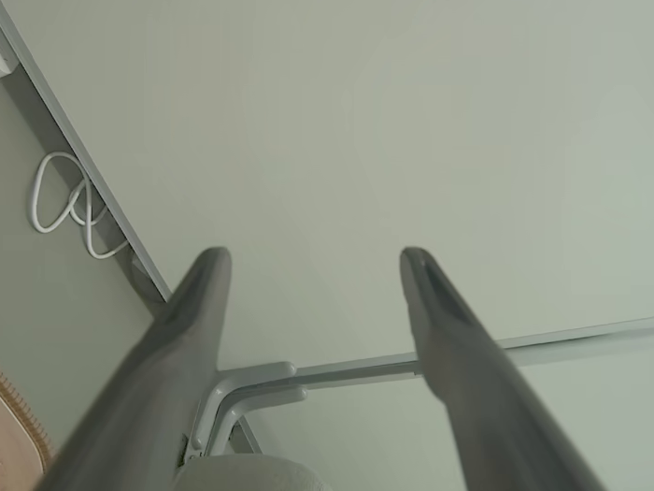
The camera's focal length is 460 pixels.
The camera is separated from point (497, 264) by 30.1 in.
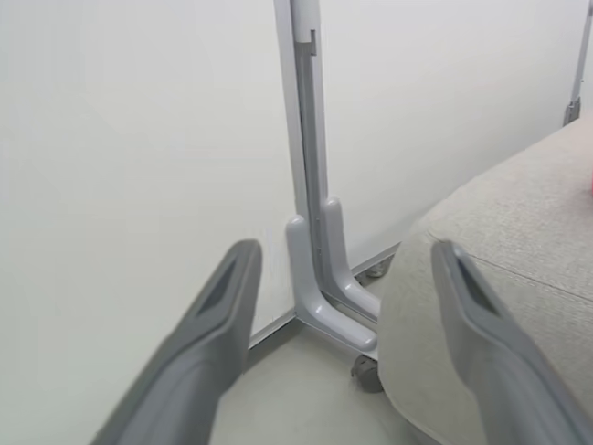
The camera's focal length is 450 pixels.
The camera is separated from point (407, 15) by 28.9 in.
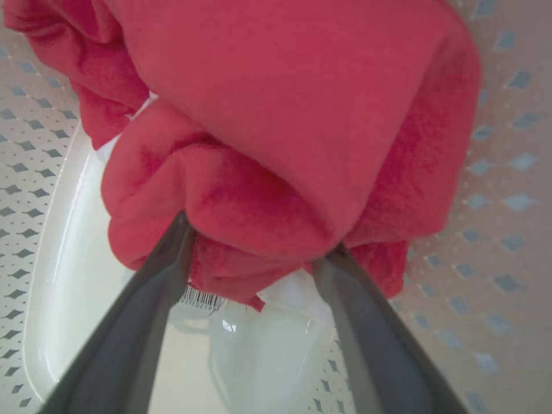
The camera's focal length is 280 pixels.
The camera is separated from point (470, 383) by 3.3 in.
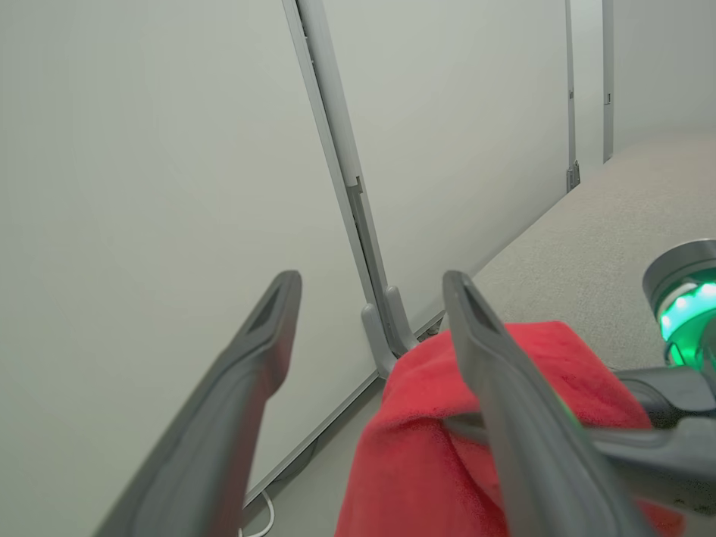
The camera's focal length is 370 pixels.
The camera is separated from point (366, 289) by 31.2 in.
